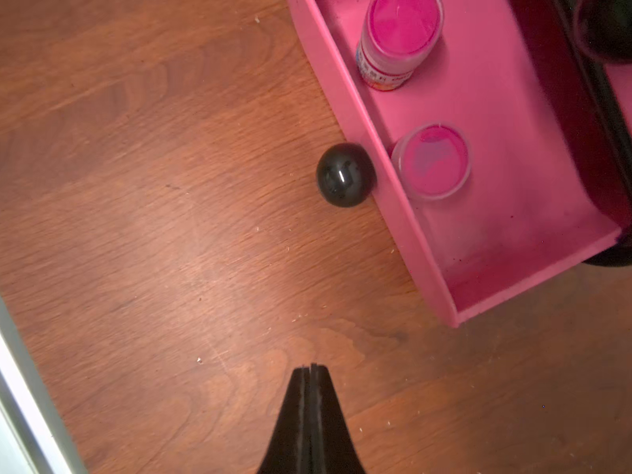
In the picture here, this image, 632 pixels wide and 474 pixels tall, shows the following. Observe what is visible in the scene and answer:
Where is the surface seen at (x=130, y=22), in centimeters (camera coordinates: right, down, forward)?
(-10.1, -10.9, 14.3)

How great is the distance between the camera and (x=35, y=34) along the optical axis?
0.140m

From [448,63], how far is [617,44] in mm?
94

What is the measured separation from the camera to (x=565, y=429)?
7.26 inches

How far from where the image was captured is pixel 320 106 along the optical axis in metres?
0.154

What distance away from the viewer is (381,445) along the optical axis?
0.572 ft

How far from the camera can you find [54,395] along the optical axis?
0.156 meters

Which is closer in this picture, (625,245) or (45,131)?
(625,245)

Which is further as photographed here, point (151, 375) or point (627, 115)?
point (151, 375)

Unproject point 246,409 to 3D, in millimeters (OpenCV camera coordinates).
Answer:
(-43, 100, 166)

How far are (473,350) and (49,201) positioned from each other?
267 mm

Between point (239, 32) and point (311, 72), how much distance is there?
45mm

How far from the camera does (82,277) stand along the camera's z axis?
152 millimetres

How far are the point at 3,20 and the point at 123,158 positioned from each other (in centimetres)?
8.8

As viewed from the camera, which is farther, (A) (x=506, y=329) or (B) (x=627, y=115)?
(A) (x=506, y=329)

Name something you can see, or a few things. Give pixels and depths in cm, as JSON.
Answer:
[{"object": "black knob", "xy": [345, 174], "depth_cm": 12.6}, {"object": "bottom drawer", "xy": [518, 230], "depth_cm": 16.2}]

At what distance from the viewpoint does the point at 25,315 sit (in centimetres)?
15.1

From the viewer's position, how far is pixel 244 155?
0.503 feet
